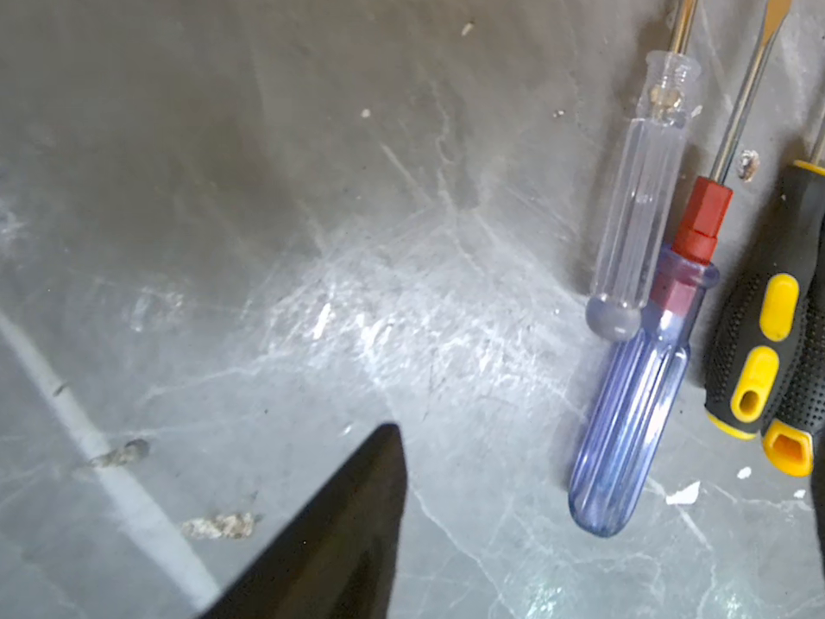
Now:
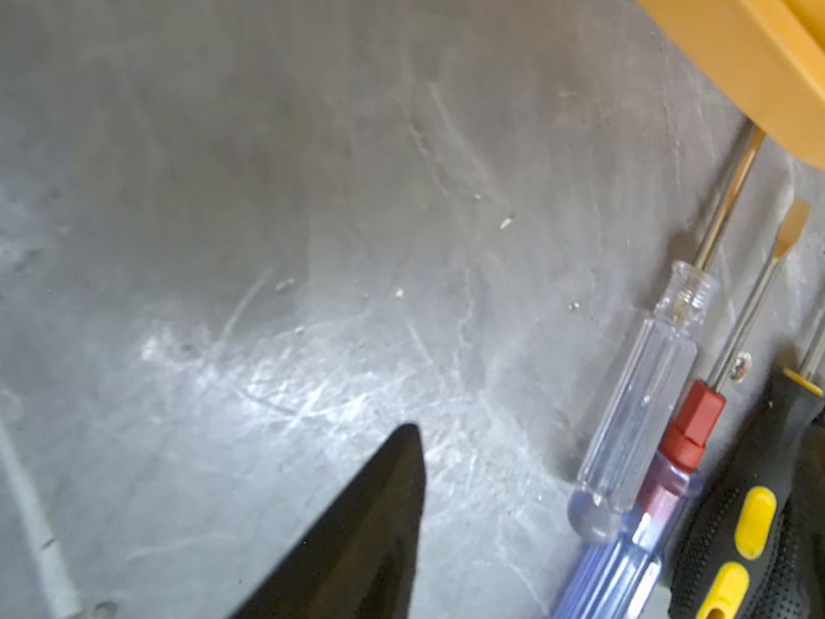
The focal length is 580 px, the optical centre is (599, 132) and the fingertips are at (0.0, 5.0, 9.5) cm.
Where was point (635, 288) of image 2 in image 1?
[618, 88]
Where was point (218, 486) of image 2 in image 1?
[219, 323]
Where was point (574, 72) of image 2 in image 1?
out of view
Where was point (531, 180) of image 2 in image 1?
out of view
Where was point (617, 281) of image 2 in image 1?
[601, 84]
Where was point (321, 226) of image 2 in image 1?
[263, 47]
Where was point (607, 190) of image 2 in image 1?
out of view
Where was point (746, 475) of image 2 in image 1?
[766, 266]
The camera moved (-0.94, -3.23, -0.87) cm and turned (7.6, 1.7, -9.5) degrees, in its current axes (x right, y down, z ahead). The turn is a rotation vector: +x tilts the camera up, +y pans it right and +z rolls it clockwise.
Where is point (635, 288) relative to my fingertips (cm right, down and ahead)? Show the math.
Same point in image 1: (618, 88)
Lens distortion: small, but non-square pixels can throw off triangulation
Estimated depth ≈ 17.4 cm
Right of the camera ≈ 1.1 cm
Down from the camera ≈ 4.4 cm
From the fingertips = (right, down, depth) − fingertips = (1.1, 4.4, 17.4) − (0.0, 5.0, 9.5) = (1.1, -0.6, 7.9) cm
Between the fingers? no
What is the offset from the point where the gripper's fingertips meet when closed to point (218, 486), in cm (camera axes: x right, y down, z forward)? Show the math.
Same point in image 1: (219, 323)
Lens distortion: small
Corrected for the turn = (219, 323) rotated by (-7.6, -1.7, 9.5) degrees = (140, 344)
Disparity in y = 344 − 486 = -142 px
Pixels from centre = 344 − 132 = 212 px
Depth = (focal length × move down − pixels from centre × move ahead) / disparity = (580 × (-3.23) − 212 × (-0.87)) / (-142) = (-1873.4 − (-184.44)) / (-142) = -1688.96 / (-142) = 11.9 cm
Right of the camera ≈ -7.8 cm
Down from the camera ≈ 6.8 cm
From the fingertips = (right, down, depth) − fingertips = (-7.8, 6.8, 11.9) − (0.0, 5.0, 9.5) = (-7.8, 1.8, 2.4) cm
Between the fingers? no
